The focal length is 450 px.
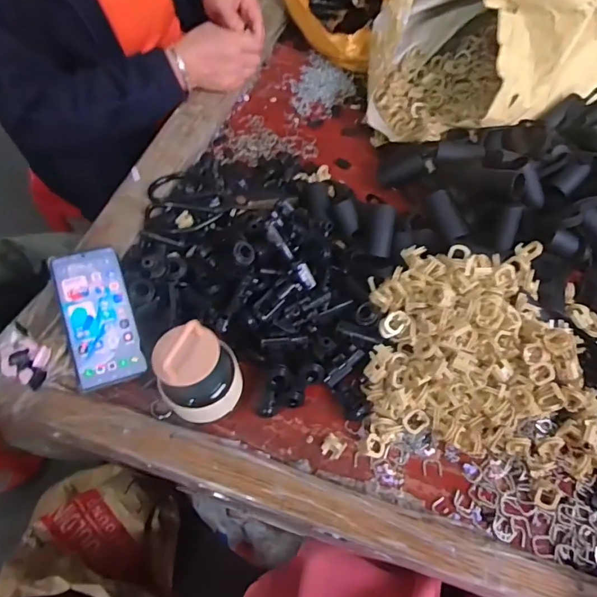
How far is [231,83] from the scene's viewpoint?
2.297 ft

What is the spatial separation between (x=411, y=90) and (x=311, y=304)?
0.405m

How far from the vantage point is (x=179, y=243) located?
564 millimetres

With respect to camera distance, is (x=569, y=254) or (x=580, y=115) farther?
(x=580, y=115)

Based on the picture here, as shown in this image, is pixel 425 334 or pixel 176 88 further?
pixel 176 88

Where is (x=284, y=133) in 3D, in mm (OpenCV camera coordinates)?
(-21, -256, 708)

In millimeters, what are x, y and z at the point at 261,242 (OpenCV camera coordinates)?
(-43, -66, 533)

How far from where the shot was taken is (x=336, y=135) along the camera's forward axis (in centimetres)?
69.9

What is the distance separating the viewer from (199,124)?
667 millimetres

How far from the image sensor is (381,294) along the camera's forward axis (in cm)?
49.0

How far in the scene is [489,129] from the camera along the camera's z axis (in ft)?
1.938

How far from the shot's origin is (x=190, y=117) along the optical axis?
0.674 meters

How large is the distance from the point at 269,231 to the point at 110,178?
0.333 meters

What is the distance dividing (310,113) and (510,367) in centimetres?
49.8

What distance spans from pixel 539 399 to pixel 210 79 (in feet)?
1.959

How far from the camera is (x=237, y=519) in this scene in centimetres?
100.3

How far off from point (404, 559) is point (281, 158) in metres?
0.520

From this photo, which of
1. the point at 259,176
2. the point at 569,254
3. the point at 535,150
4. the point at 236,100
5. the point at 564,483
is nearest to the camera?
the point at 564,483

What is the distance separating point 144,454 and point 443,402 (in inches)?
12.36

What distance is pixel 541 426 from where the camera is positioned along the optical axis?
466mm

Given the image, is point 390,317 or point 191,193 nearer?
point 390,317

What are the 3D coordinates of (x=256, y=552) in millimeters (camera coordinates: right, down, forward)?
(-95, 575, 999)

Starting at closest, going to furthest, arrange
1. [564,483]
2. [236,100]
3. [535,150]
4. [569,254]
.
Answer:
[564,483] → [569,254] → [535,150] → [236,100]
